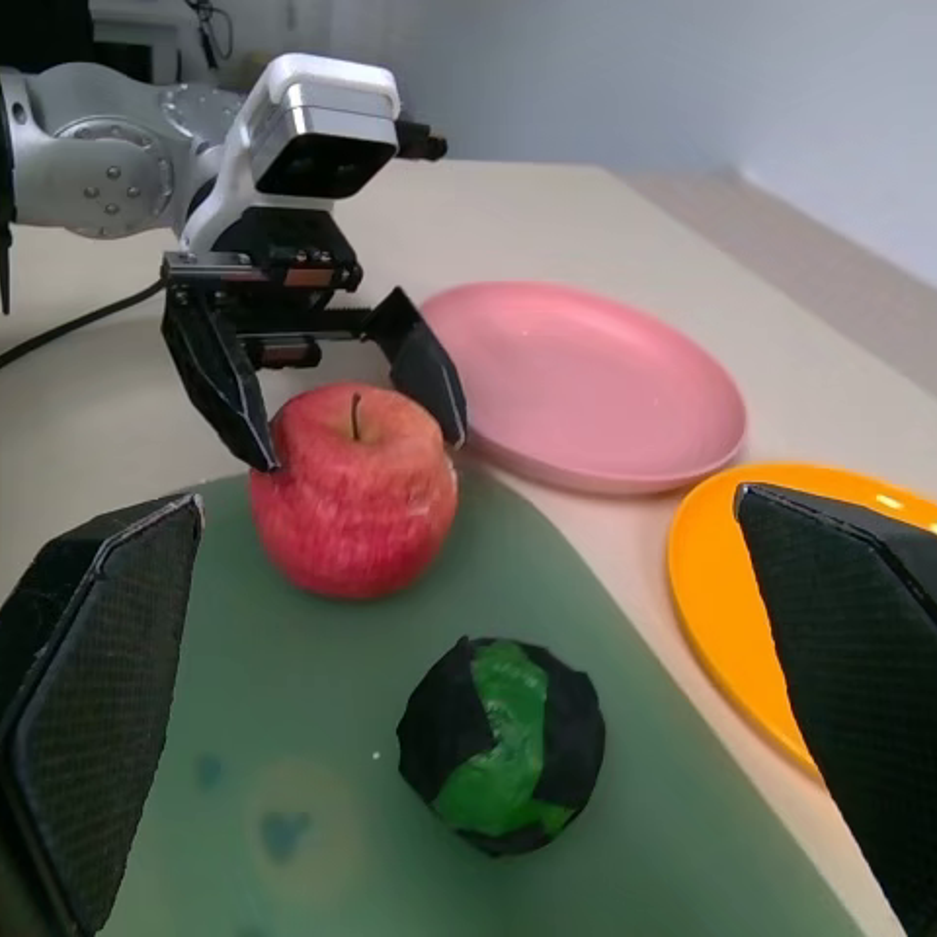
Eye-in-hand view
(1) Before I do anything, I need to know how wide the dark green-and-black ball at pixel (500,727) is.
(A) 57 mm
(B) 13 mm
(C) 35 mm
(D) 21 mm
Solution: A
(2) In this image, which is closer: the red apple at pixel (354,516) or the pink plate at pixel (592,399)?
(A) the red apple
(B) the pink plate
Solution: A
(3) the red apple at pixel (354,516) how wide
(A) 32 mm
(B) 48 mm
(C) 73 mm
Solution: C
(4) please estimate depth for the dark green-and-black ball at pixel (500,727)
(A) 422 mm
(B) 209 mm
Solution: B
